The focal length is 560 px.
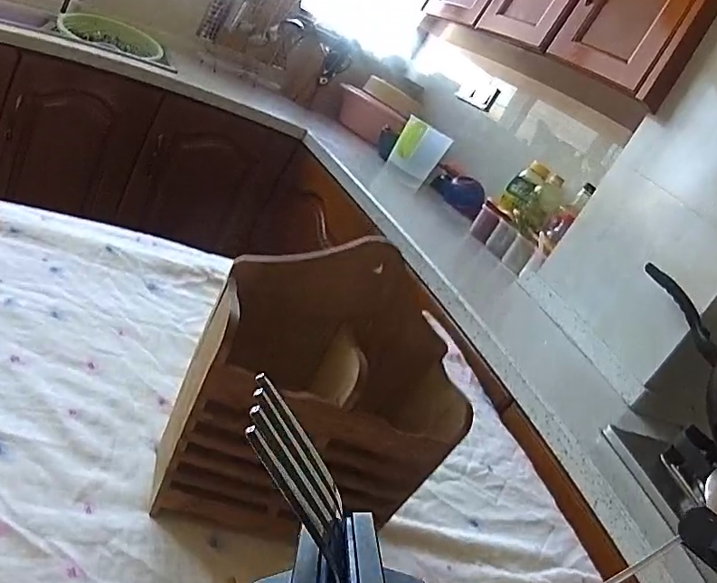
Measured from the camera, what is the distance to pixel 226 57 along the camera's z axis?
1547mm

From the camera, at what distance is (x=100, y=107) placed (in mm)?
1133

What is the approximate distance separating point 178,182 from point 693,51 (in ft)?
3.922

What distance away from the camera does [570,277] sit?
1035mm

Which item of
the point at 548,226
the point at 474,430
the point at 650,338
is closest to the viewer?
the point at 474,430

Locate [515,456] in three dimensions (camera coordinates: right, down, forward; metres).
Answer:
(0.179, 0.180, 0.591)

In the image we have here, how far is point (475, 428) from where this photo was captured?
0.598m

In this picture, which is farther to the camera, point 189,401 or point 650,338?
point 650,338

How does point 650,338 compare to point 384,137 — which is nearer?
point 650,338

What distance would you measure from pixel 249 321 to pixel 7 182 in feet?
3.793

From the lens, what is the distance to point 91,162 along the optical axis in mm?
1195

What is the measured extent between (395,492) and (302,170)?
1.101 m

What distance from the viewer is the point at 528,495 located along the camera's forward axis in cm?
53.8

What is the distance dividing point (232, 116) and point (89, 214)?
0.422 m

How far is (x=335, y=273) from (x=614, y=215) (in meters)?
0.850

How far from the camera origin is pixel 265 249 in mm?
1360

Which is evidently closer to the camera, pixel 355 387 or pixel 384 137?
pixel 355 387

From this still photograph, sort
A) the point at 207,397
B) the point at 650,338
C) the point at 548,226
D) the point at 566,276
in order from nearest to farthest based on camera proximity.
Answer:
the point at 207,397 → the point at 650,338 → the point at 566,276 → the point at 548,226

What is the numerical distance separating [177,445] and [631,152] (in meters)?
1.015

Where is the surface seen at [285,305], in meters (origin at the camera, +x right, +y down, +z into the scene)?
(-0.041, 0.007, 0.310)

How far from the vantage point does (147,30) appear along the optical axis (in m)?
1.512

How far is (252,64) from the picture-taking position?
1582mm

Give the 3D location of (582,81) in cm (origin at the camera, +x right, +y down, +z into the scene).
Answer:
(52.7, -51.3, 119.0)
